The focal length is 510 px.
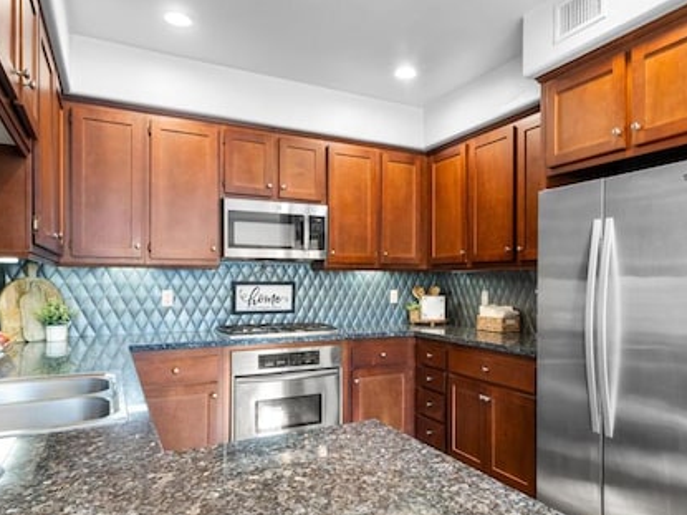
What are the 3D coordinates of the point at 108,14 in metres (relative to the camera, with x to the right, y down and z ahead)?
(-1.18, -1.23, 2.77)

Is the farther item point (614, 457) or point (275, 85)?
point (275, 85)

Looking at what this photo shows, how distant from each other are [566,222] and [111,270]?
2.74 metres

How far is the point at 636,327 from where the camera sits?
1857mm

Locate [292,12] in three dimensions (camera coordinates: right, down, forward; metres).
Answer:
(-0.24, -1.22, 2.65)

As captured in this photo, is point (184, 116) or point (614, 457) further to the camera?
point (184, 116)

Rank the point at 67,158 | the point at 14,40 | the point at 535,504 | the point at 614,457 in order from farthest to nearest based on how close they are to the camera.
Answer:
the point at 67,158, the point at 614,457, the point at 14,40, the point at 535,504

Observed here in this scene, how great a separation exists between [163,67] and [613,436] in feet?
10.3

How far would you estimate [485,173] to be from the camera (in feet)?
10.9

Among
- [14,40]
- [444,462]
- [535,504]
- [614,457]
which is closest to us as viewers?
[535,504]

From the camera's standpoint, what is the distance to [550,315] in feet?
7.45

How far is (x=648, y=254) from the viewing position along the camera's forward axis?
1.84 m

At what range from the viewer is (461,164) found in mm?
3583

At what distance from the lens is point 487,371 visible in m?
2.84

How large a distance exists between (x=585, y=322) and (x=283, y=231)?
207 cm

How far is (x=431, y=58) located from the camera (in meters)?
3.12

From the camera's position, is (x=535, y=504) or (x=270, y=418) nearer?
(x=535, y=504)

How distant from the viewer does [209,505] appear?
826 mm

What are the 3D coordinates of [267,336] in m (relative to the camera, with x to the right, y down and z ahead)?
(-0.46, 0.50, 3.18)

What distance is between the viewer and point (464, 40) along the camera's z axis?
9.42ft

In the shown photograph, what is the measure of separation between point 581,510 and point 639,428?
1.70ft

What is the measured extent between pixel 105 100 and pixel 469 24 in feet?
6.91

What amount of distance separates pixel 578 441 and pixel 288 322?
2259 mm
